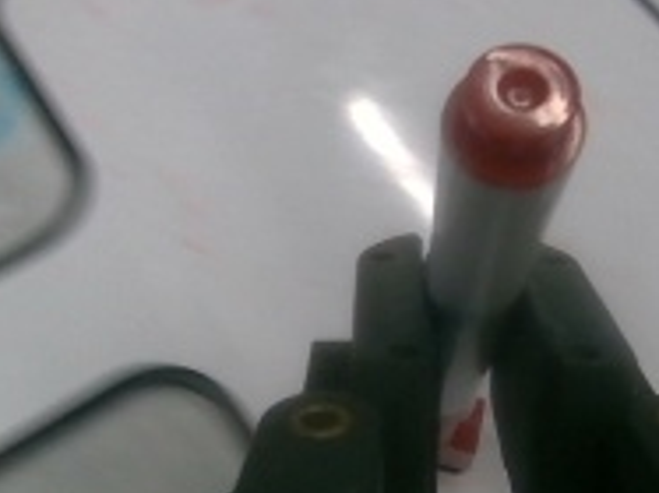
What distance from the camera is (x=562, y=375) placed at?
74mm

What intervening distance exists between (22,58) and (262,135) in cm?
6.5

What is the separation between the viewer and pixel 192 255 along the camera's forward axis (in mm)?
180

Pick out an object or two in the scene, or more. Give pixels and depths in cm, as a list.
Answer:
- red cap (512,121): 6.8 cm

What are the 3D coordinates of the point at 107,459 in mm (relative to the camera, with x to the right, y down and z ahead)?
(-46, 44, 161)

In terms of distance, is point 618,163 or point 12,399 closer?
point 12,399

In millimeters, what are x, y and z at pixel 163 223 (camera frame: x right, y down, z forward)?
(-38, -5, 183)

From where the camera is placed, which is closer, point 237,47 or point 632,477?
point 632,477

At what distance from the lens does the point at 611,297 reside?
17.8 centimetres

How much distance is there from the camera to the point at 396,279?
0.310 ft

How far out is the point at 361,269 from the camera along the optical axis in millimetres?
99

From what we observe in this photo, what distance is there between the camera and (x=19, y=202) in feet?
0.619

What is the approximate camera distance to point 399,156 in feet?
0.633

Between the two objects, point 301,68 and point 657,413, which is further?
point 301,68

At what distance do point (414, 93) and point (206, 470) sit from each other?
0.352 feet

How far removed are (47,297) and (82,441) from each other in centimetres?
3.4

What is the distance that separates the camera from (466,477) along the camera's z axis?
0.159 m

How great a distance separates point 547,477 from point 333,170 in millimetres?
124
